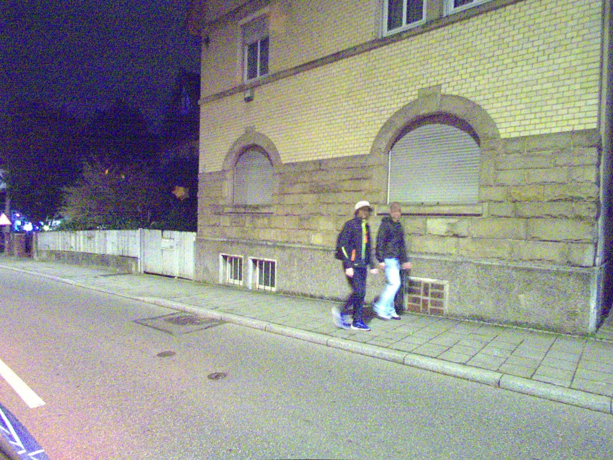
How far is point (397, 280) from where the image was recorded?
602 centimetres

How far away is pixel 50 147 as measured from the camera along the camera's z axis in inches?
1117

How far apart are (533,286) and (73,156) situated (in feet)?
104

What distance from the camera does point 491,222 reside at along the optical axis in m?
5.72

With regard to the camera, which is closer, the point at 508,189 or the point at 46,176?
the point at 508,189

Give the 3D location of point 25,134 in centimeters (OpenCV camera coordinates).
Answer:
(-2022, -669, 2757)

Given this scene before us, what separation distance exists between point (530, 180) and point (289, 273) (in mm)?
4977

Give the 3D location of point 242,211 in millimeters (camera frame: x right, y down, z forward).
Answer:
(-1601, -462, 9600)

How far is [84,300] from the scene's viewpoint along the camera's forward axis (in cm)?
879

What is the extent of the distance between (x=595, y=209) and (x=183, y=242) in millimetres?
10016

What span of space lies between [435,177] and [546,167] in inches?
66.7

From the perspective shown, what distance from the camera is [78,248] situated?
17309 mm

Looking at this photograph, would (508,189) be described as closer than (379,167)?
Yes

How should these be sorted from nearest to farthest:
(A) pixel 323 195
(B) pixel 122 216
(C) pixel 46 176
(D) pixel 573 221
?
(D) pixel 573 221 < (A) pixel 323 195 < (B) pixel 122 216 < (C) pixel 46 176

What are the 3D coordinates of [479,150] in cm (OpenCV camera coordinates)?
(276, -123, 609)

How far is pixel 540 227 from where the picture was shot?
5322 mm

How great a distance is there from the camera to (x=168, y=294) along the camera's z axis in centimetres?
892

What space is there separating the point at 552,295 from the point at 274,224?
557 cm

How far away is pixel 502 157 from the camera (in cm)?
561

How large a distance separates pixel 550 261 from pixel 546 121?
73.7 inches

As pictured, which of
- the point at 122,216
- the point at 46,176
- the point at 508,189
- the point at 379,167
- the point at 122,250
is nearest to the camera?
the point at 508,189

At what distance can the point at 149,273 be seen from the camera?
42.5 feet

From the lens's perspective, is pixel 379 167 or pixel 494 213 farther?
pixel 379 167
